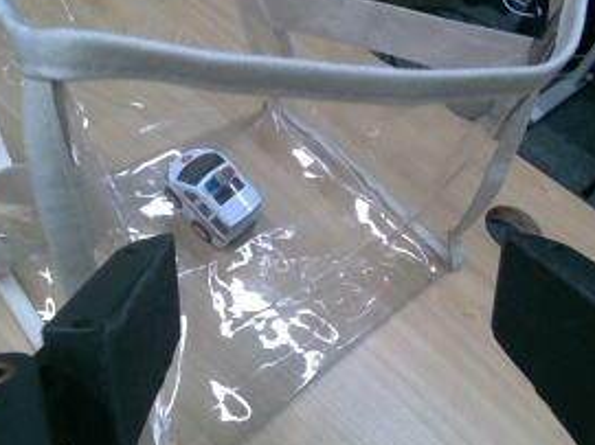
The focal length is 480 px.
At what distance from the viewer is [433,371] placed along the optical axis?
290mm

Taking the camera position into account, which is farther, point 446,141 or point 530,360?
point 446,141

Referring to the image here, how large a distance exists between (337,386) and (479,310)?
0.118 metres

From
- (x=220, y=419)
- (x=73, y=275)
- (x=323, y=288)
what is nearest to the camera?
(x=73, y=275)

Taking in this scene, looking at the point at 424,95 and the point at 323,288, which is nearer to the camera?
the point at 424,95

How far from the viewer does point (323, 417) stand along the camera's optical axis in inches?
10.30

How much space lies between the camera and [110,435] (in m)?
0.066

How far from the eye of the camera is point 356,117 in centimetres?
41.5

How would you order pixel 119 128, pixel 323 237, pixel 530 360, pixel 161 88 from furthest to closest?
pixel 161 88
pixel 119 128
pixel 323 237
pixel 530 360

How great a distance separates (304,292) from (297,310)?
0.53 inches

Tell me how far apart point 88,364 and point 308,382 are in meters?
0.223

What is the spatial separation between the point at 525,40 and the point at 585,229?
23.8cm

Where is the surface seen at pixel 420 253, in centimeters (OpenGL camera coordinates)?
(8.8, -2.2, -34.1)

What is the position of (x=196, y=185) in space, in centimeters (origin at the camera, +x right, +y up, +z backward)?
(-6.0, 2.2, -28.2)

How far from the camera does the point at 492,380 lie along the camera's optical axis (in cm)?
29.4

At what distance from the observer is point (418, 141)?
41.3 cm

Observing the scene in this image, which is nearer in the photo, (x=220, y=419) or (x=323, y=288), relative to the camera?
(x=220, y=419)

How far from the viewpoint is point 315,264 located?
0.320m

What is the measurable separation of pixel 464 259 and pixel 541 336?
27.5cm

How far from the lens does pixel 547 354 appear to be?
8.1 centimetres

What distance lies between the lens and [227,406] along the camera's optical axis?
0.839 feet

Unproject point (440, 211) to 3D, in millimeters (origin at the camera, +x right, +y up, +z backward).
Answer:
(109, 8, -364)

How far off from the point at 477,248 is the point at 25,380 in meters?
0.340
